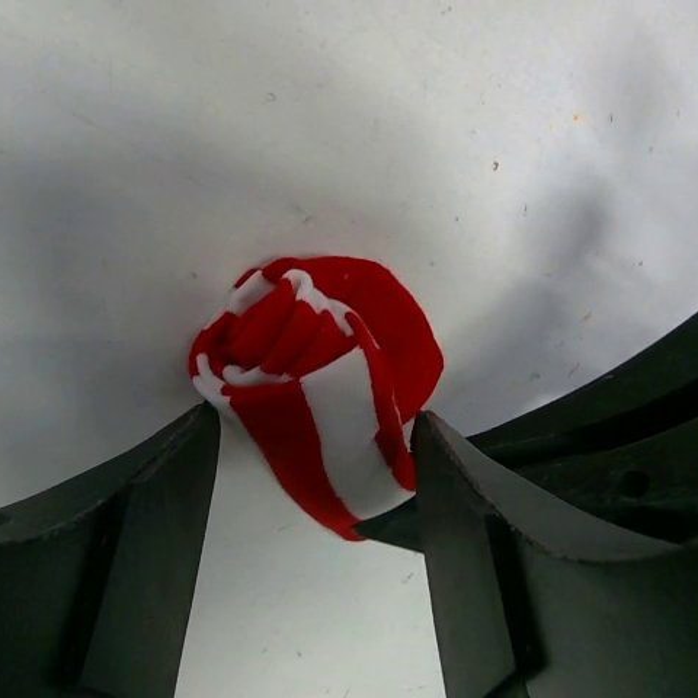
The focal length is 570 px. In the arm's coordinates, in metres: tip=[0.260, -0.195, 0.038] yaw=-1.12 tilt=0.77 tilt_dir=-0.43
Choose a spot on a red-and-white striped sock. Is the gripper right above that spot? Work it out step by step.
Red-and-white striped sock: pixel (322, 356)
Going straight down, the gripper lands at: (314, 419)
Error right in the image ≈ 0.003 m
Error up in the image ≈ 0.016 m
Image right, in the arm's axes = (cos(yaw), sin(yaw)) = (cos(-1.12), sin(-1.12)) = (0.436, -0.900)
Image up, in the arm's axes = (-sin(yaw), cos(yaw)) = (0.900, 0.436)
Move = error right × image right + error up × image up = 0.003 × (0.436, -0.900) + 0.016 × (0.900, 0.436) = (0.016, 0.004) m
Target = tip + move = (0.260, -0.195) + (0.016, 0.004) = (0.276, -0.191) m
Distance to move = √(0.016² + 0.004²) = 0.016 m
Lined up (within 0.02 m)? 0.016 < 0.02, so yes
